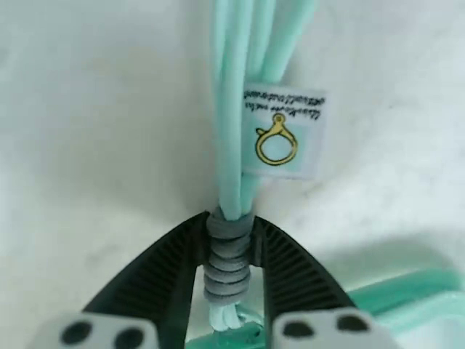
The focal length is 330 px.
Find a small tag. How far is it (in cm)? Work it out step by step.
Position in the image: (285, 118)
Endpoints: (278, 176), (286, 87)
Apparent span = sqrt((286 - 278)^2 + (176 - 87)^2) = 89 px
Physical span ≈ 3.5 cm
Distance = focal length * physical span / apparent span = 330 * 3.5 / 89 = 13.0 cm
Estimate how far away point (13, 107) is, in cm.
12.9
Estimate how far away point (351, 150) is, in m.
0.141
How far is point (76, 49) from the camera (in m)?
0.122
